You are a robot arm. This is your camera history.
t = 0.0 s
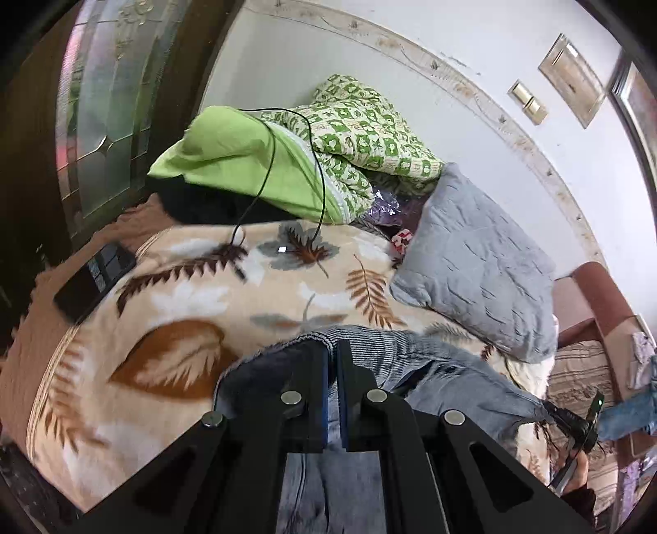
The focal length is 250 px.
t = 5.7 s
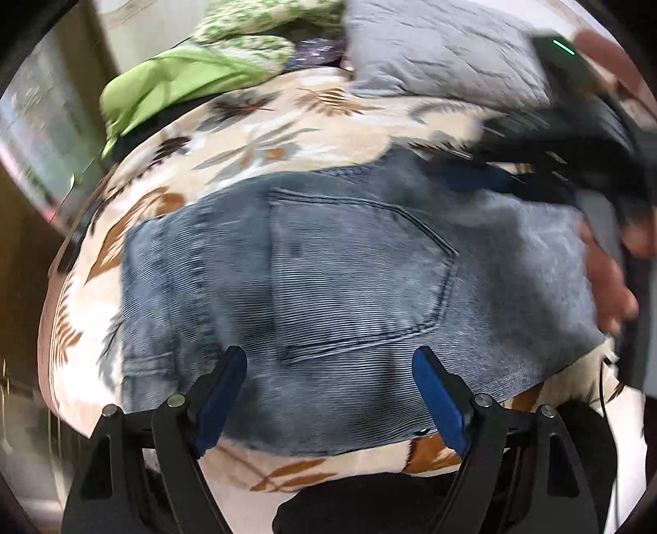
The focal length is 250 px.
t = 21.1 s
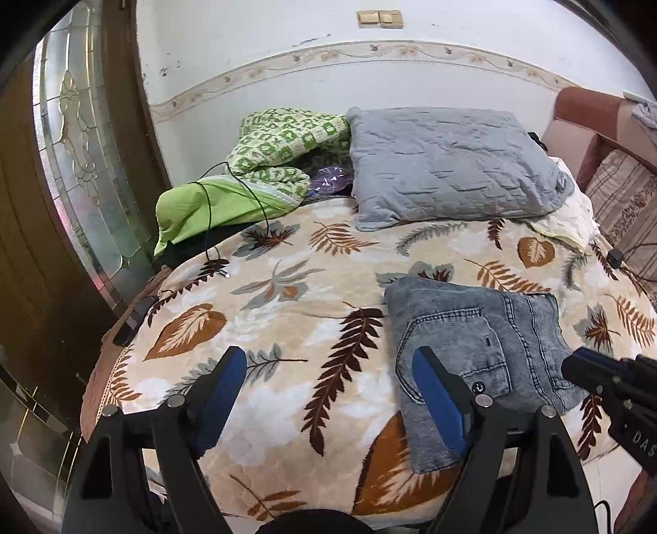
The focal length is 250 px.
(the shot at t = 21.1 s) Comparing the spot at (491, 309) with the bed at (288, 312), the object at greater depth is the bed at (288, 312).
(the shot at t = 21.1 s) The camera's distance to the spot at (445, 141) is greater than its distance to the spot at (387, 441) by 31.8 centimetres.
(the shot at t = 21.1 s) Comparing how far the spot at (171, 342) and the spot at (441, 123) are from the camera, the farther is the spot at (441, 123).
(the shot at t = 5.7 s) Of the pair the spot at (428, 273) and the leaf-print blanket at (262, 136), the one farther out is the leaf-print blanket at (262, 136).
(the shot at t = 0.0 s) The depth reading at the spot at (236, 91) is 70.6 centimetres.
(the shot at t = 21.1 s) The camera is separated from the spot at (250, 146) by 59.0 centimetres.
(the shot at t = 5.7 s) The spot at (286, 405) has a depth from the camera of 12.6 centimetres.
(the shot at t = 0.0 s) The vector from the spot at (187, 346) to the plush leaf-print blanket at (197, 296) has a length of 7.7 centimetres.
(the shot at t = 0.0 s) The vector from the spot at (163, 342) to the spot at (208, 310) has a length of 7.8 centimetres.
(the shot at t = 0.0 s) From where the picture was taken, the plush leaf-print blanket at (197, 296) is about 31.2 centimetres away.
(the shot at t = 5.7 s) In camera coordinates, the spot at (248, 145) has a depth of 30.4 centimetres.
